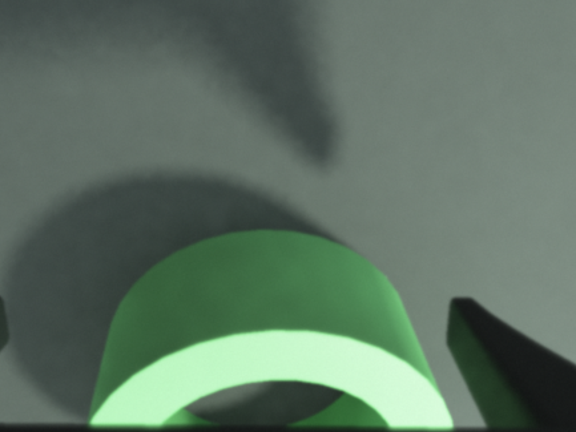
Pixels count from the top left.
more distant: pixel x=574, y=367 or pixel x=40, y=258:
pixel x=40, y=258
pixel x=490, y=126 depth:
17.6 cm
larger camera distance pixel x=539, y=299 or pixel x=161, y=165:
pixel x=539, y=299
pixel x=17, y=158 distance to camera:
16.7 cm
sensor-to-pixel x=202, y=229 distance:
18.4 cm
